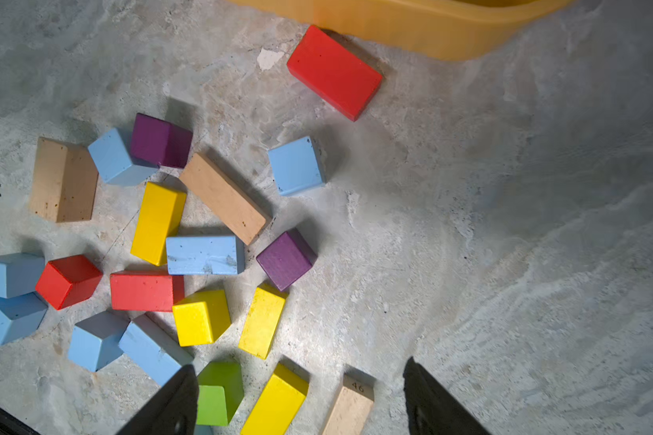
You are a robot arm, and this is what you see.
Question: Find the offset of the yellow tub at (452, 27) from the fingertip point, expressed in the gripper frame. Round it.
Answer: 8 centimeters right, 11 centimeters up and 10 centimeters forward.

Question: Do the fingers need to come up or go down in the wrist cam's view to aim at the light-blue cube at (123, 170)?
Answer: It's up.

Question: You're trying to reach the blue cube at (97, 333). Move left or right?
Answer: Left!

Question: How much more forward travel do the fingers need to be level with the blue cube at (97, 333)? Round it.
Answer: Estimated 10 centimeters.

Question: how far is the light-blue cube at (123, 170) off the gripper centerline, left or right? Round it.
Answer: My estimate is 13 centimeters left.

Question: If we only count the gripper's forward direction, how far is the light-blue cube at (123, 170) from the fingertips? Round it.
Answer: About 13 centimeters, forward only.

